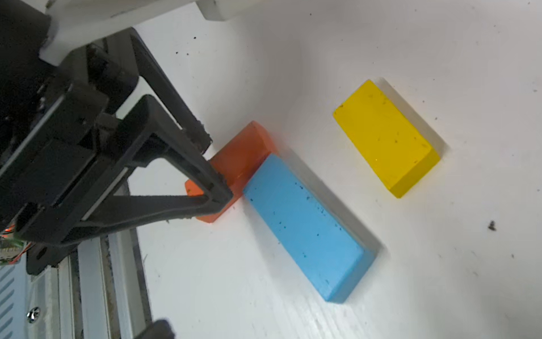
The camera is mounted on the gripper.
checking depth order, the spot at 105,89 or the spot at 279,71 nearer the camera? Answer in a sentence.
Answer: In the comparison between the spot at 105,89 and the spot at 279,71, the closer to the camera is the spot at 105,89.
What's the depth to the spot at 344,99? Answer in a sentence.
Answer: Relative to the camera, the spot at 344,99 sits at a depth of 9.2 in.
If I drew a straight line from the spot at 407,183 to the spot at 279,71, how long would it be? Answer in a sentence.
Answer: Taking depth into account, the spot at 407,183 and the spot at 279,71 are 5.3 in apart.
Range to the spot at 415,272? Answer in a sentence.
Answer: The range from the camera to the spot at 415,272 is 6.8 in.
how far is the spot at 8,62 from the spot at 274,88 in real life
Answer in a sentence.
Answer: Measured point to point, the spot at 274,88 and the spot at 8,62 are 5.9 in apart.
From the camera, how far is the spot at 274,88? Answer in a sentence.
Answer: In camera coordinates, the spot at 274,88 has a depth of 10.8 in.
Depth of the spot at 8,62 from the viewer? Tell me briefly.
Answer: The spot at 8,62 sits 6.3 in from the camera.
